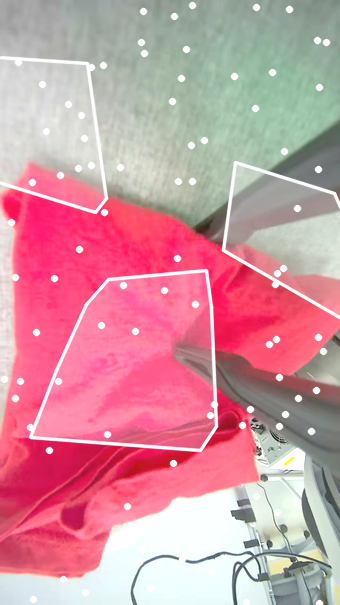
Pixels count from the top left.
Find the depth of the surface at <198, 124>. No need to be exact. 7 centimeters.
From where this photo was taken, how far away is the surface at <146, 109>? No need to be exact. 6 centimeters.
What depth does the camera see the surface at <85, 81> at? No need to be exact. 6 centimeters.
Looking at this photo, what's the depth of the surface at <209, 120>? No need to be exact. 7 centimeters.
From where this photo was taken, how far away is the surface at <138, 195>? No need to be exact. 8 centimeters.
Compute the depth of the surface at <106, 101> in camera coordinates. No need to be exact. 6 centimeters.
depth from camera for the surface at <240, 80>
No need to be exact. 6 centimeters.
